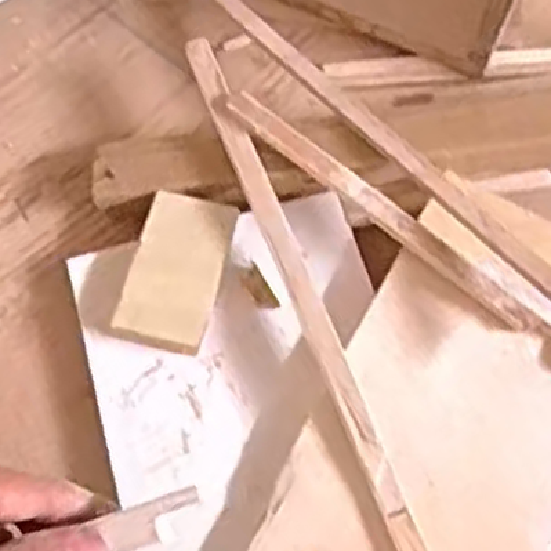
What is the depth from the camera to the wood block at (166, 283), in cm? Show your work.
Opposite edges: (201, 199), (151, 346)
Actual size across the view ≈ 10.9 cm
Size in pixels = √((201 - 151)² + (346 - 199)²) = 155 px
Focal length ≈ 960 px
Depth = focal length · actual size / size in pixels = 960 · 10.9 / 155 = 67.5 cm
